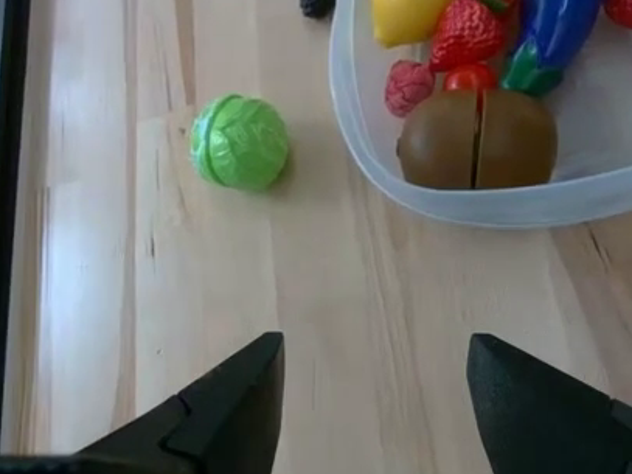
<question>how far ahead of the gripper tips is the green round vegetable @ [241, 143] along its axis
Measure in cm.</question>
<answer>15.6 cm forward.</answer>
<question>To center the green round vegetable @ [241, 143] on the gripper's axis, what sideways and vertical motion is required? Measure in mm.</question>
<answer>It's 59 mm to the left and 31 mm up in the gripper's frame.</answer>
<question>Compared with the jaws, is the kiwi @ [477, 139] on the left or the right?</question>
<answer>It's right for the kiwi @ [477, 139].</answer>
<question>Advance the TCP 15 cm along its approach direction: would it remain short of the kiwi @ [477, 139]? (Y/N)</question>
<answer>N</answer>
